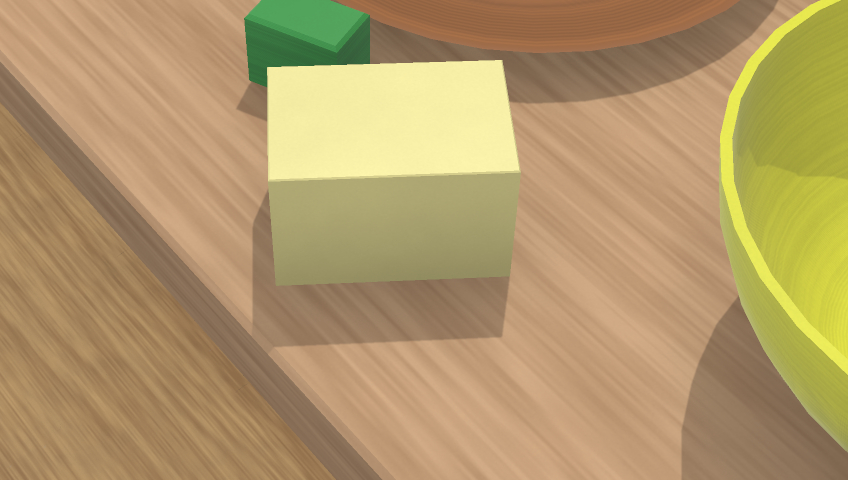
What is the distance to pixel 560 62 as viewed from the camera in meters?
0.491

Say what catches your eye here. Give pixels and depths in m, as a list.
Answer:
- block (391, 172): 0.394 m

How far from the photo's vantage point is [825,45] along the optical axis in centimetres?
40.9

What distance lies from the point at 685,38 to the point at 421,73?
12.2cm

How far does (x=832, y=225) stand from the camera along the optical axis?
424mm

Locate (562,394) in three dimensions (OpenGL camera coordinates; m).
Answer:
(0.038, -0.042, -0.401)

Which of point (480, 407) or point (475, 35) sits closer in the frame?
point (480, 407)

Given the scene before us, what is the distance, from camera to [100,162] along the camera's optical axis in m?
0.456

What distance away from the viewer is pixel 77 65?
48.4 cm

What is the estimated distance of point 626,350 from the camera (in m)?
0.411

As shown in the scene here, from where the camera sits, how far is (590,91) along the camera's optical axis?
48.2 centimetres

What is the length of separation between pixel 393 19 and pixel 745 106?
140 mm

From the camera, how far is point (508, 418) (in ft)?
1.296

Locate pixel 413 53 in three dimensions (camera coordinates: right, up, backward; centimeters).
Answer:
(-0.4, 6.2, -49.2)

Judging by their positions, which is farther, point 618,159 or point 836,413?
point 618,159

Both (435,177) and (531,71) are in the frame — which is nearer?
(435,177)

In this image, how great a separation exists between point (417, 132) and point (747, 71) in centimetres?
8.9

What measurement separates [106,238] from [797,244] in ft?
4.012
